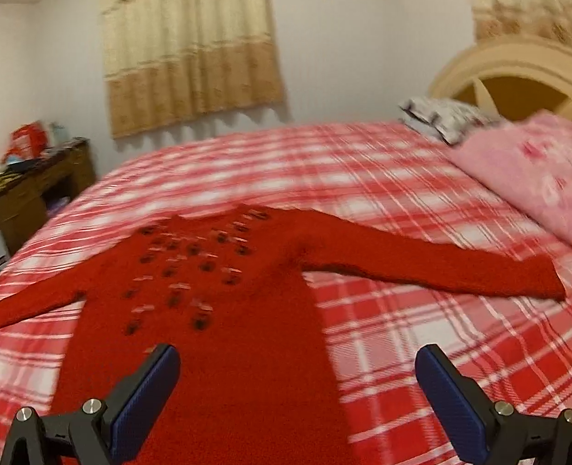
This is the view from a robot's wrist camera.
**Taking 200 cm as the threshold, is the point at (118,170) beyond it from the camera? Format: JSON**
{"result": false}

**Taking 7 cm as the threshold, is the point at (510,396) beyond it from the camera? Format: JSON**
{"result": true}

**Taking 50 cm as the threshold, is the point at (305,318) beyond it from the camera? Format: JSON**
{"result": false}

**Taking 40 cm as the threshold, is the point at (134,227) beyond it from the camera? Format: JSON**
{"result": true}

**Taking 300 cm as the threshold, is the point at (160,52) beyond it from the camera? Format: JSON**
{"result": false}

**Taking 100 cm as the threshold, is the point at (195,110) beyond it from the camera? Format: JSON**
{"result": true}

